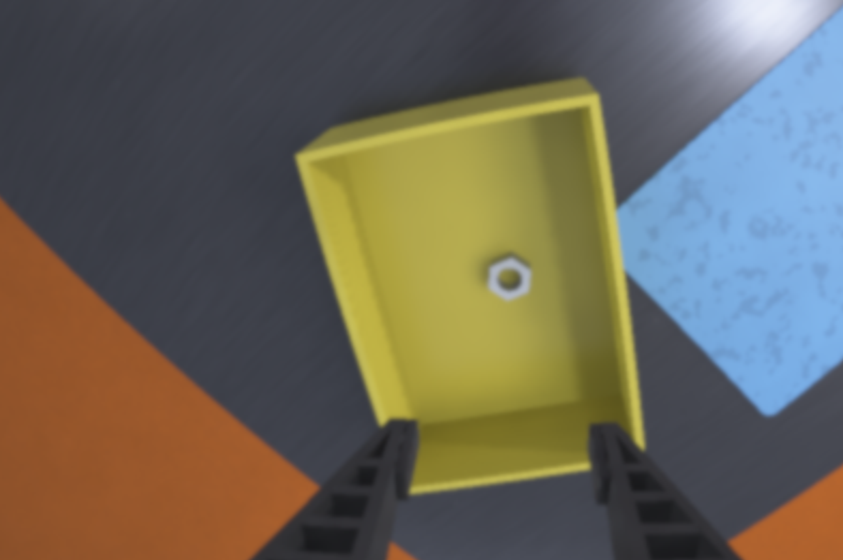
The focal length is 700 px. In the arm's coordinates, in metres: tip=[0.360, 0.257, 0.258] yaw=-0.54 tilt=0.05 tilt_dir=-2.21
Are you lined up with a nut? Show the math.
Nut: pixel (510, 287)
Where the gripper would land: (512, 142)
Gap right in the image: about 0.000 m
Gap up in the image: about -0.094 m
Image right, in the arm's axes = (cos(yaw), sin(yaw)) = (cos(-0.54), sin(-0.54)) = (0.858, -0.514)
Image up, in the arm's axes = (-sin(yaw), cos(yaw)) = (0.514, 0.858)
Move = gap right * image right + gap up * image up = 0.000 * (0.858, -0.514) + (-0.094) * (0.514, 0.858) = (-0.048, -0.081) m
New position = tip + move = (0.360, 0.257) + (-0.048, -0.081) = (0.312, 0.176) m
Distance to move = sqrt((-0.048)^2 + (-0.081)^2) = 0.094 m
Lined up (within 0.02 m)? 0.094 >= 0.02, so no
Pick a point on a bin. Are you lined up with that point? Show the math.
Bin: pixel (435, 278)
Where the gripper would land: (512, 142)
Gap right in the image: about -0.049 m
Gap up in the image: about -0.092 m
Image right, in the arm's axes = (cos(yaw), sin(yaw)) = (cos(-0.54), sin(-0.54)) = (0.858, -0.514)
Image up, in the arm's axes = (-sin(yaw), cos(yaw)) = (0.514, 0.858)
Move = gap right * image right + gap up * image up = -0.049 * (0.858, -0.514) + (-0.092) * (0.514, 0.858) = (-0.089, -0.054) m
New position = tip + move = (0.360, 0.257) + (-0.089, -0.054) = (0.271, 0.203) m
Distance to move = sqrt((-0.089)^2 + (-0.054)^2) = 0.104 m
Lined up (within 0.02 m)? 0.104 >= 0.02, so no
